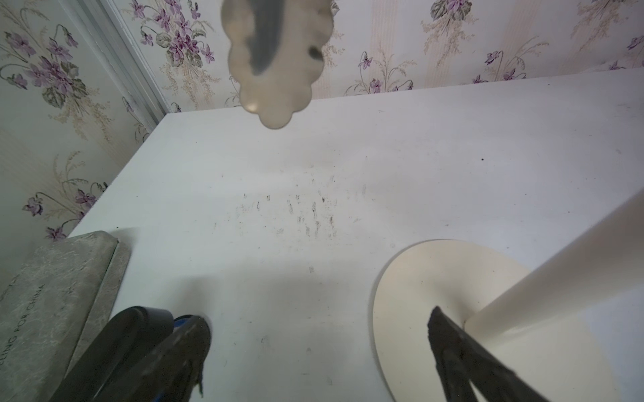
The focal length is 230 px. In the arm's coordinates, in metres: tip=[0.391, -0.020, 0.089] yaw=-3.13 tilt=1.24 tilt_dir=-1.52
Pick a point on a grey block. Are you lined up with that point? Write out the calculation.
Grey block: at (57, 300)
Spot straight below the gripper: (332, 365)
Error right in the image: about -0.203 m
Error up in the image: about 0.035 m
Image right, in the arm's axes = (cos(yaw), sin(yaw)) = (cos(-3.13), sin(-3.13)) = (-1.000, -0.012)
Image up, in the arm's axes = (-sin(yaw), cos(yaw)) = (0.012, -1.000)
Move = error right * image right + error up * image up = -0.203 * (-1.000, -0.012) + 0.035 * (0.012, -1.000) = (0.203, -0.033) m
Goal = tip + move = (0.391, -0.020) + (0.203, -0.033) = (0.594, -0.053) m
Distance to move = sqrt(0.203^2 + (-0.033)^2) = 0.206 m
Lined up (within 0.02 m)? 0.206 >= 0.02, so no
